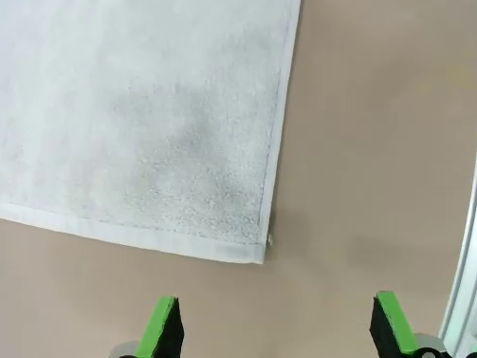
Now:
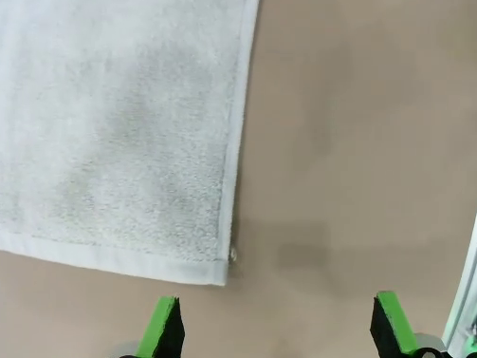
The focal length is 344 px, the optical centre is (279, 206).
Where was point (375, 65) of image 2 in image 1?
[383, 94]
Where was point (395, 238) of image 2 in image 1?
[400, 231]
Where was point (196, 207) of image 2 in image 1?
[243, 200]
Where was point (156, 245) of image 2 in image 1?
[209, 230]
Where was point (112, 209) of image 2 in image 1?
[174, 200]
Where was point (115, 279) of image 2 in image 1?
[171, 258]
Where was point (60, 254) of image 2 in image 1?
[124, 236]
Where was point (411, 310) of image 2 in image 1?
[414, 294]
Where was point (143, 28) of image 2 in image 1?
[206, 60]
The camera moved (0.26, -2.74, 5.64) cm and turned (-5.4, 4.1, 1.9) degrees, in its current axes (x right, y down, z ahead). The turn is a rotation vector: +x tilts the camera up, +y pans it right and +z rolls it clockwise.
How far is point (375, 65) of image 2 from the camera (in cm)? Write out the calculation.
Match in image 1: (383, 94)
Lens distortion: too large to triangulate
Depth by eye: about 18.0 cm
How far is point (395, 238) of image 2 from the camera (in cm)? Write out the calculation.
Match in image 1: (400, 231)
Lens distortion: too large to triangulate
Depth by eye: about 20.4 cm
